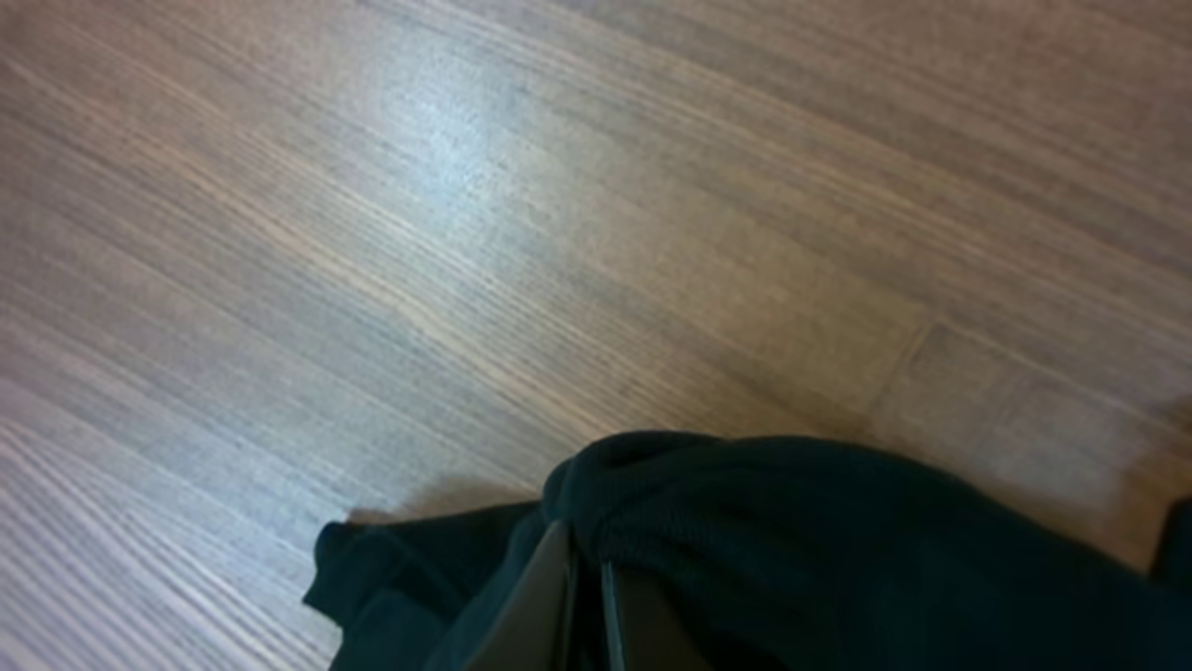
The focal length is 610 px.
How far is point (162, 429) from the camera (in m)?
0.236
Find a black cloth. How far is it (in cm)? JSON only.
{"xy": [839, 561], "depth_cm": 18.9}
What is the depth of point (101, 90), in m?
0.239
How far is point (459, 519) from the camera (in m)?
0.217
